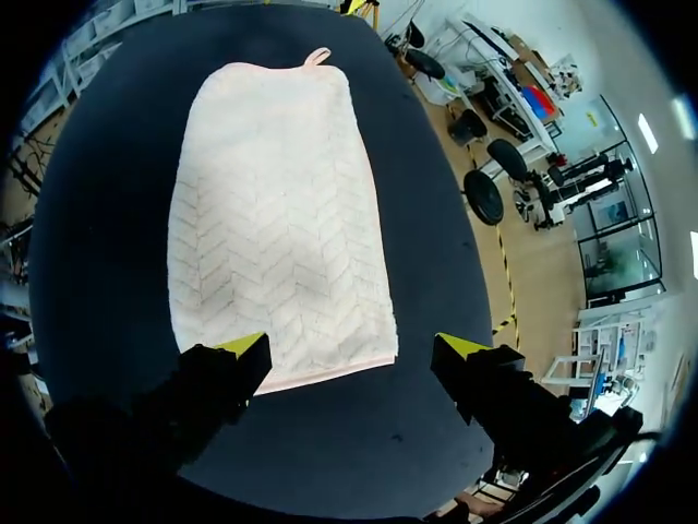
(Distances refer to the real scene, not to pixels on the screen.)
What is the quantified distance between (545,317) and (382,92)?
2.510 metres

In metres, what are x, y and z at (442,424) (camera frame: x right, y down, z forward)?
(0.117, 0.219, 0.232)

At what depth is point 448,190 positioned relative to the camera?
30.8cm

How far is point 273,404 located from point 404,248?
0.703 feet

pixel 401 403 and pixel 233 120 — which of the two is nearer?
pixel 233 120

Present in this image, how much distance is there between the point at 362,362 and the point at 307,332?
5.0cm

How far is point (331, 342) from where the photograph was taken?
173mm

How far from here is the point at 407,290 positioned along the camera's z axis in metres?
0.248

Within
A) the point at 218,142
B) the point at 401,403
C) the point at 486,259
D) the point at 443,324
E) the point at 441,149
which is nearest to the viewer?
the point at 218,142

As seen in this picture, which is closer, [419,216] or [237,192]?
[237,192]

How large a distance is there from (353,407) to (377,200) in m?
0.226

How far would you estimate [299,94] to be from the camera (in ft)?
0.690

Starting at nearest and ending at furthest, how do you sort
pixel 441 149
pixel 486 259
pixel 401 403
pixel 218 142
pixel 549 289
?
pixel 218 142, pixel 401 403, pixel 441 149, pixel 486 259, pixel 549 289

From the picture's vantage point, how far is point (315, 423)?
18.2 cm

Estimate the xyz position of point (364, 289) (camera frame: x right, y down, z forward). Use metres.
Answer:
(0.009, 0.027, 0.207)

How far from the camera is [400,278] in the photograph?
9.76 inches

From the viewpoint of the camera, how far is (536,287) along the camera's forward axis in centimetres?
166.7

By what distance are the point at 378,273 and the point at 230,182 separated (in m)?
0.164

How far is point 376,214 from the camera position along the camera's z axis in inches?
9.64

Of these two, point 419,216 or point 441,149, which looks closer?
point 419,216

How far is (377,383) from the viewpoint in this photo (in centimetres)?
21.4

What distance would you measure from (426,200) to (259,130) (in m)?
0.220

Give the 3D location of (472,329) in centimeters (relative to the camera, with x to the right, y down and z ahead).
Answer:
(16.3, 9.6, 27.7)
